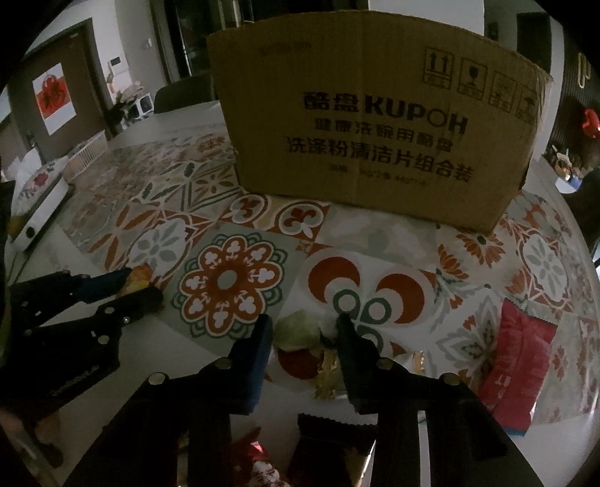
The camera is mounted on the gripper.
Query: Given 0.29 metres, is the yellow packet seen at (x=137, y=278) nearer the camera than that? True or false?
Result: true
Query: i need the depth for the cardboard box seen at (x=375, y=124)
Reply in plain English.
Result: Depth: 0.119 metres.
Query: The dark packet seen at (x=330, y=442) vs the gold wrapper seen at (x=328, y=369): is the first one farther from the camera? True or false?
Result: false
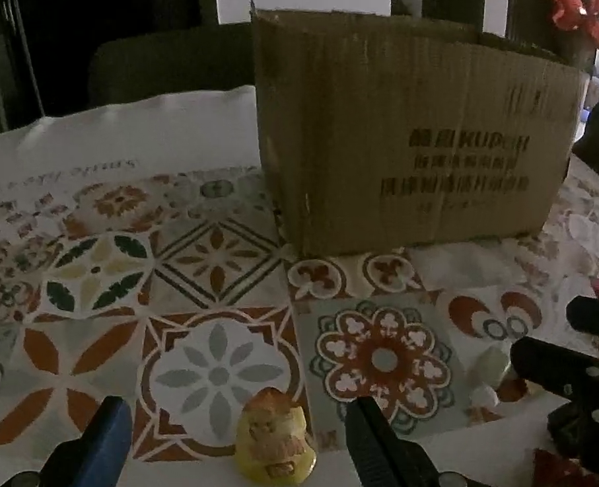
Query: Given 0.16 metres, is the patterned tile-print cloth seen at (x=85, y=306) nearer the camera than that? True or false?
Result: false
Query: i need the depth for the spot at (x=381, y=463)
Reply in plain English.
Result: Depth: 0.086 metres.
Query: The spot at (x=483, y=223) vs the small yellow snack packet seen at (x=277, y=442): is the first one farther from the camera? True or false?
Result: true
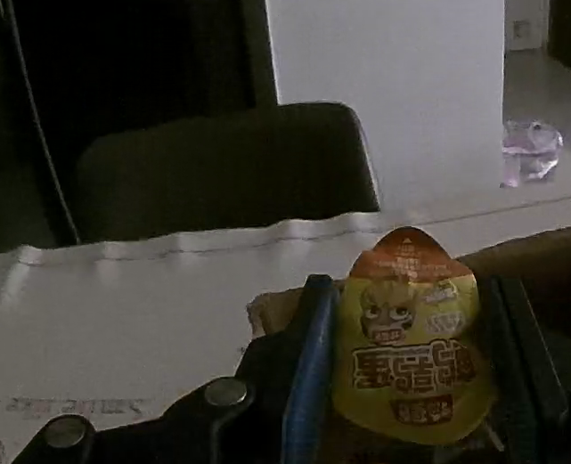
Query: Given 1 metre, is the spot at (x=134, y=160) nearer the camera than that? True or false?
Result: true
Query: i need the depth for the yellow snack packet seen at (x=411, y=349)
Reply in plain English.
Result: Depth: 0.104 metres.
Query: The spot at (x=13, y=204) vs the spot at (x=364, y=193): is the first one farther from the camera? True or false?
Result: true
